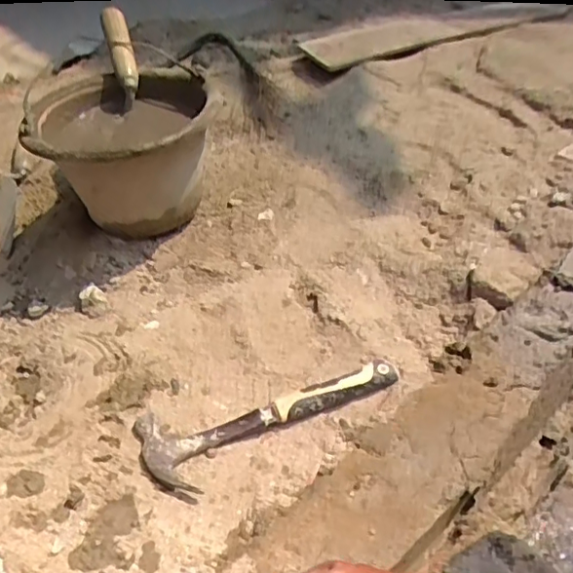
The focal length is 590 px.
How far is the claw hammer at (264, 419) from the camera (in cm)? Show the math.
Opposite edges: (136, 436), (399, 374)
Physical span across the view ≈ 29.1 cm
Span in pixels = √((399 - 136)² + (436 - 374)²) = 270 px
Distance from the camera = focal length × physical span / span in pixels = 590 × 29.1 / 270 = 63.6 cm
